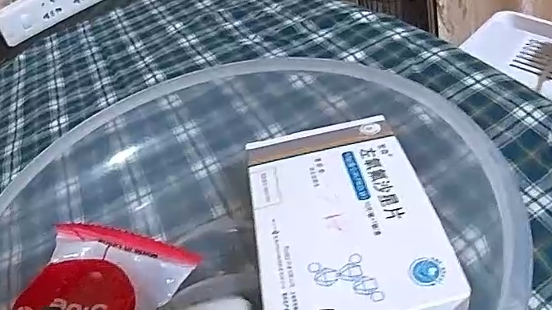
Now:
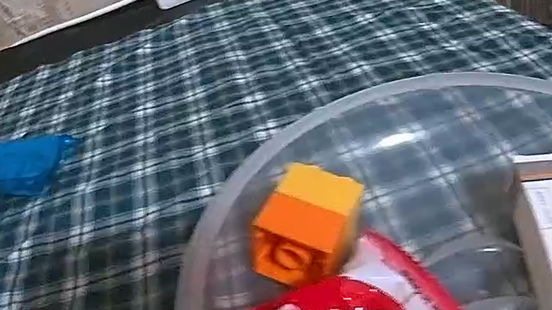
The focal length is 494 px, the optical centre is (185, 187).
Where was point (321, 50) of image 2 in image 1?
[128, 66]
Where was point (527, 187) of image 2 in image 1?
[253, 170]
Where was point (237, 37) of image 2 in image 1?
[62, 65]
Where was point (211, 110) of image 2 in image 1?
[24, 138]
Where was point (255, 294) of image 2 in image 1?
hidden
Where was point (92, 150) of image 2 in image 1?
out of view
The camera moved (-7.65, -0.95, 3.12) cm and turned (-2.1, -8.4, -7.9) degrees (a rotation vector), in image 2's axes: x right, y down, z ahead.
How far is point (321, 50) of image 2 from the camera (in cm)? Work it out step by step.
In image 1: (128, 66)
Lens distortion: too large to triangulate
Depth ≈ 34.6 cm
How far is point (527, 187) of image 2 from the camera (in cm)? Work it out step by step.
In image 1: (253, 170)
Lens distortion: too large to triangulate
Depth ≈ 15.9 cm
